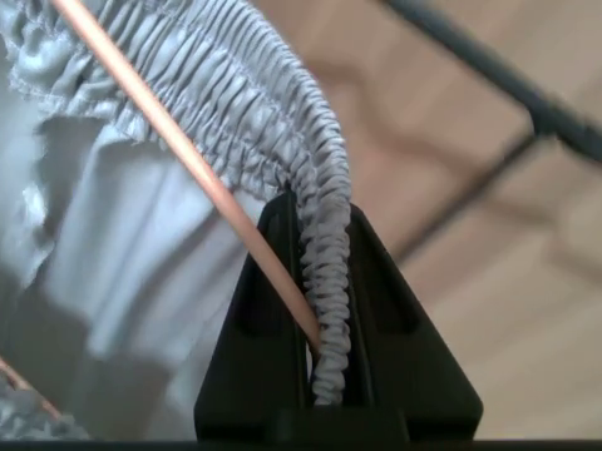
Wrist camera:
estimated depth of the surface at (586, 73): 58 cm
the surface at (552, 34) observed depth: 56 cm
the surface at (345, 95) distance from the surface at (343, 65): 5 cm
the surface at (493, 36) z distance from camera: 56 cm
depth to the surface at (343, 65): 62 cm
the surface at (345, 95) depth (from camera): 65 cm
